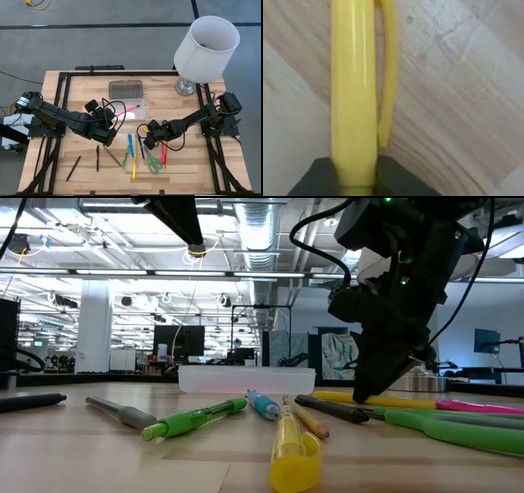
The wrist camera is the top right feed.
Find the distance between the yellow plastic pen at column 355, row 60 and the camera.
9.8 centimetres.

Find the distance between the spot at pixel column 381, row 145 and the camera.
10.6 centimetres.

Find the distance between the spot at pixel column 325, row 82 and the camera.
10.6 centimetres.

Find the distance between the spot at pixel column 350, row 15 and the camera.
10.1 centimetres.

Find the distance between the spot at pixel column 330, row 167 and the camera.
9.9 centimetres.

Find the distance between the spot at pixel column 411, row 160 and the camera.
10.7 centimetres.

